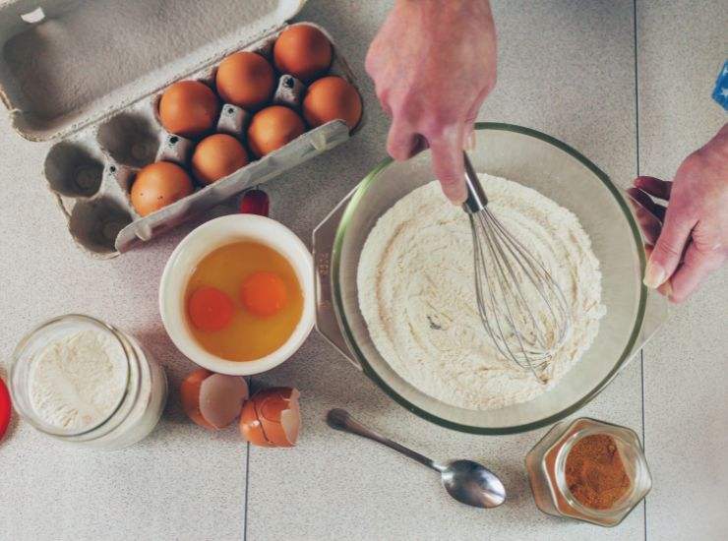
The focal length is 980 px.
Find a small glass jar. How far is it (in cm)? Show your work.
Pixel: (130, 398)
Edge pixels: (14, 353), (161, 412)
Span in the image = sqrt((161 - 14)**2 + (412 - 353)**2) = 158 px
Real span ~ 11.5 cm
Distance from the camera = focal length * real span / span in the image = 980 * 11.5 / 158 = 71.3 cm
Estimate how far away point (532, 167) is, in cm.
74.0
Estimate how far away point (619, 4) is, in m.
0.809
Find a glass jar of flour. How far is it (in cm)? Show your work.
Pixel: (87, 383)
Edge pixels: (14, 355), (161, 410)
Span in the image = sqrt((161 - 14)**2 + (410 - 355)**2) = 157 px
Real span ~ 11.5 cm
Distance from the camera = focal length * real span / span in the image = 980 * 11.5 / 157 = 71.8 cm
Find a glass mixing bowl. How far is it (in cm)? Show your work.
Pixel: (556, 185)
Edge pixels: (317, 268), (641, 276)
Span in the image = sqrt((641 - 317)**2 + (276 - 268)**2) = 324 px
Real span ~ 23.9 cm
Distance from the camera = focal length * real span / span in the image = 980 * 23.9 / 324 = 72.3 cm
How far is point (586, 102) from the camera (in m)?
0.796
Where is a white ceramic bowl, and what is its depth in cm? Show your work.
Pixel: (207, 246)
Edge pixels: (177, 346), (285, 228)
Span in the image = sqrt((285 - 177)**2 + (346 - 228)**2) = 160 px
Real span ~ 11.9 cm
Distance from the camera = focal length * real span / span in the image = 980 * 11.9 / 160 = 72.9 cm
